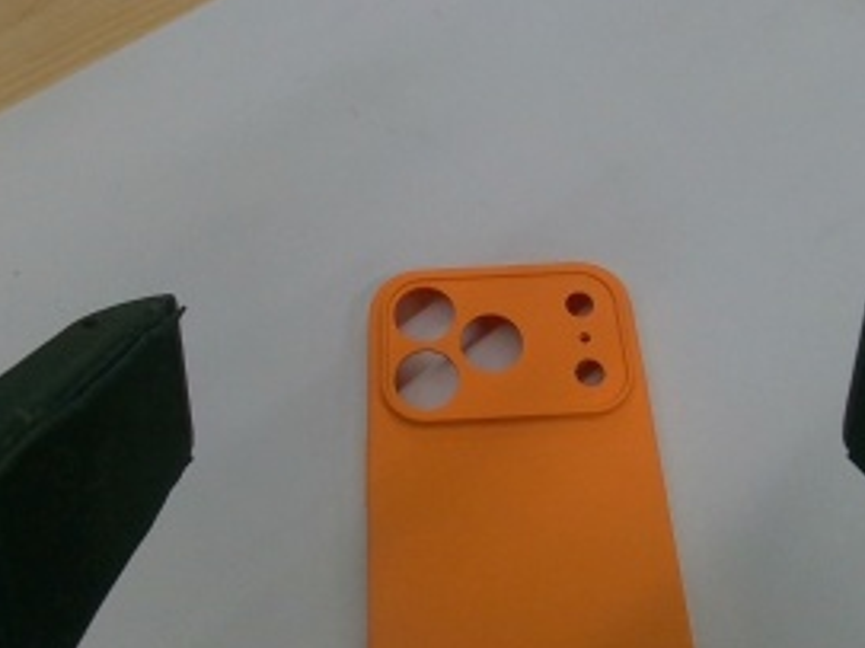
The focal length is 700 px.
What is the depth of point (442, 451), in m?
0.179
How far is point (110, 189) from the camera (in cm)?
23.3
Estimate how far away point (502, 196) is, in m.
0.228
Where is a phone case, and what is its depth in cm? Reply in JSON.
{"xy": [518, 518], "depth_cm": 17.1}
